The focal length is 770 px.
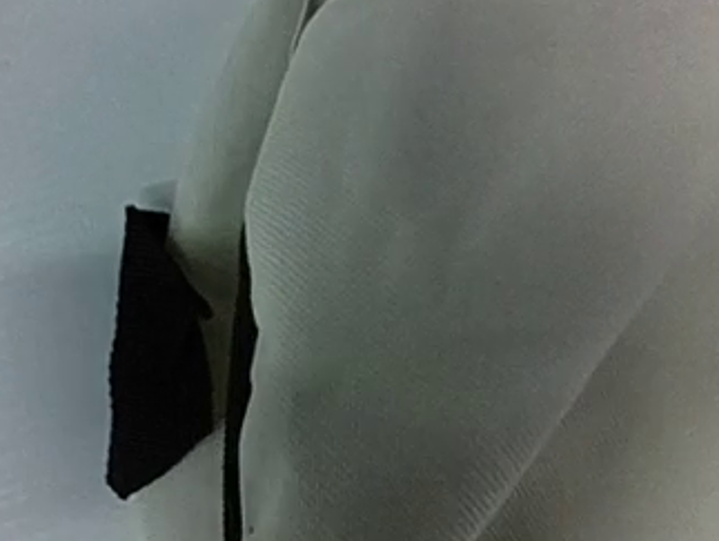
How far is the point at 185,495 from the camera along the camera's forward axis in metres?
0.209

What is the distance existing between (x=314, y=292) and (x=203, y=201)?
6.9cm

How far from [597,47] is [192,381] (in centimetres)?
11.7

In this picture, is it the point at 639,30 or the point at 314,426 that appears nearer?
the point at 314,426

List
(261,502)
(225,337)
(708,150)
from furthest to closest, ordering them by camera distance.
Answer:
(225,337) > (708,150) > (261,502)

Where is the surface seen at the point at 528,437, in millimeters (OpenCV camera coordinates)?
(28, 28, 125)

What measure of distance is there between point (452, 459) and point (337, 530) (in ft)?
0.070

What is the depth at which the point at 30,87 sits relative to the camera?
0.179 m

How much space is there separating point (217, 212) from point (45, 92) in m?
0.056

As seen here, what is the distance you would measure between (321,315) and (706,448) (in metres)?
0.092

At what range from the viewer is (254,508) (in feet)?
0.380

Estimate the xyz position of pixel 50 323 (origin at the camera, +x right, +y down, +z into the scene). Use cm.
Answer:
(-8.1, 1.4, 18.9)

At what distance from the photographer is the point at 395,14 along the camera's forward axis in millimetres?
150

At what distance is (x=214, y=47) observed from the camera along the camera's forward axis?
7.70 inches

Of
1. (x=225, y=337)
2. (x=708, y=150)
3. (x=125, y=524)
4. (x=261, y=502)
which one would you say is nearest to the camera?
(x=261, y=502)

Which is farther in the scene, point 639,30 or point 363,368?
point 639,30

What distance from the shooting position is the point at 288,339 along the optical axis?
124mm

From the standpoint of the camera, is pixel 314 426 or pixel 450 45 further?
pixel 450 45

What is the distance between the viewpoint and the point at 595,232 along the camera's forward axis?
132 mm

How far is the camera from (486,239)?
0.128m

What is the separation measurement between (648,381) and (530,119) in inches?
2.28

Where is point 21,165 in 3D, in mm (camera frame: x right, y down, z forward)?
(-86, -26, 181)

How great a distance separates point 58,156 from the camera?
0.185 m
